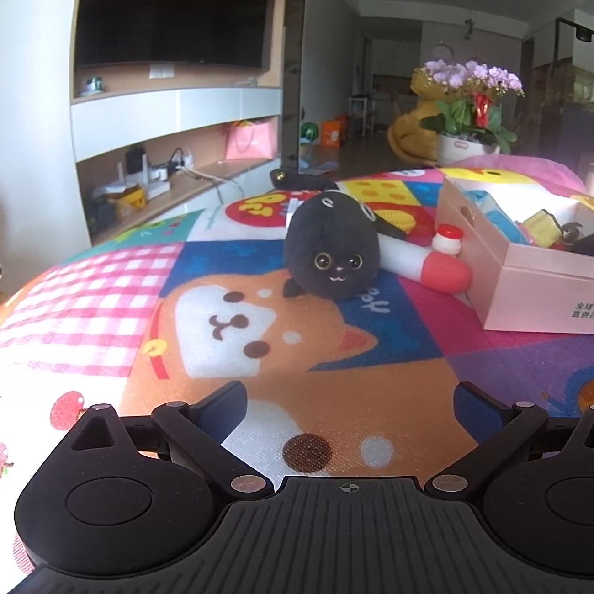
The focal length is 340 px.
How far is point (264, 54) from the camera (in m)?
1.833
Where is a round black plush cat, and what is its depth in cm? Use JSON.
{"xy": [331, 242], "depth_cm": 21.8}
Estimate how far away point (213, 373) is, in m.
0.187
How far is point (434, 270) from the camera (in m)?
0.264
